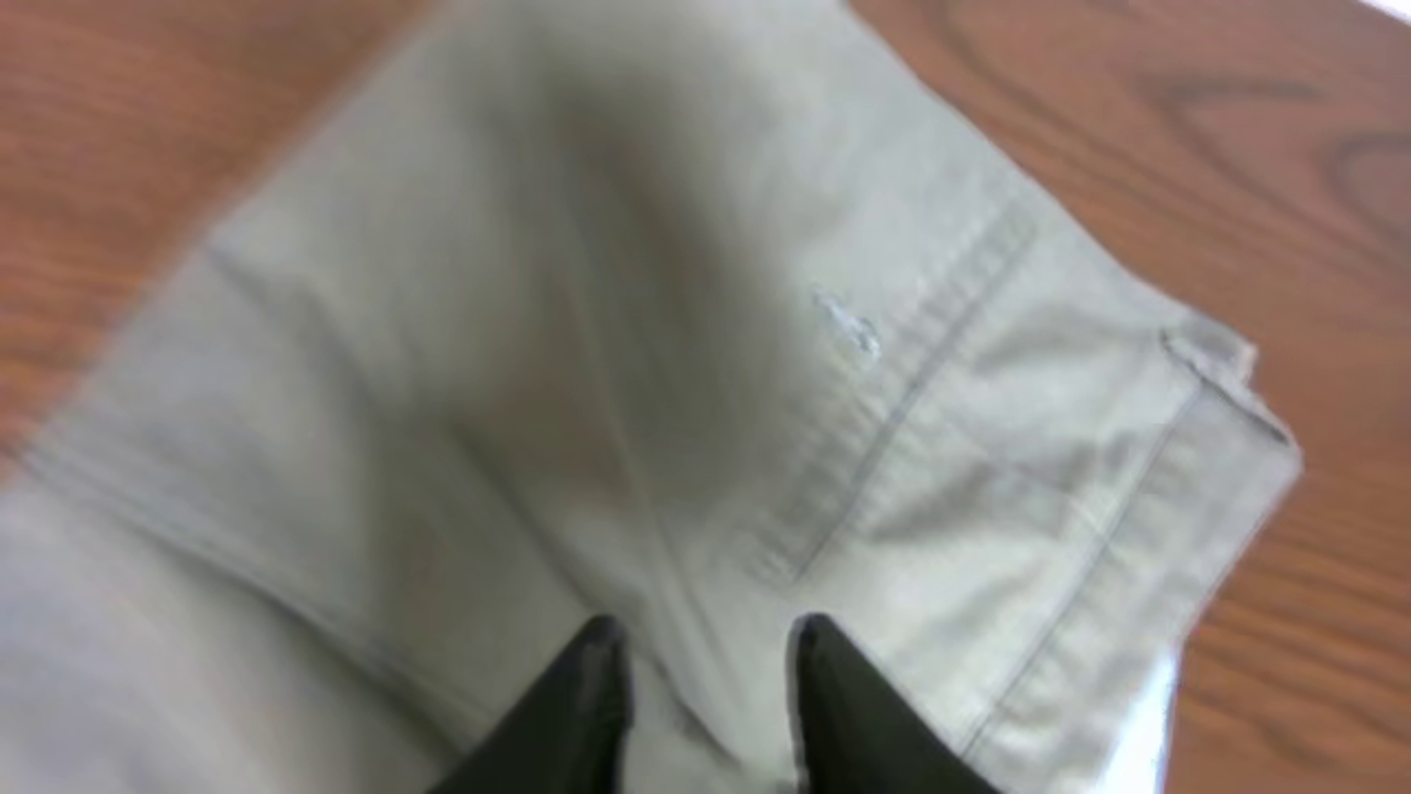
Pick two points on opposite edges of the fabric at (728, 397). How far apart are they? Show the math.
True size ≈ 37.6 cm
Opposite edges: (73, 397), (1255, 397)
Size in pixels = 1255 − 73 = 1182 px
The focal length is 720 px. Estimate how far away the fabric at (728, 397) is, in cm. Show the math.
Depth = focal length × true size / size in pixels = 720 × 37.6 / 1182 = 22.9 cm
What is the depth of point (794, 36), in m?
0.25
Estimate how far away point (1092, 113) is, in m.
0.28
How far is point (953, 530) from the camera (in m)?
0.23
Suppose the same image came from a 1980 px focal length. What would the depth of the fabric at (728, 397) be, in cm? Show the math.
Depth = focal length × true size / size in pixels = 1980 × 37.6 / 1182 = 63.0 cm
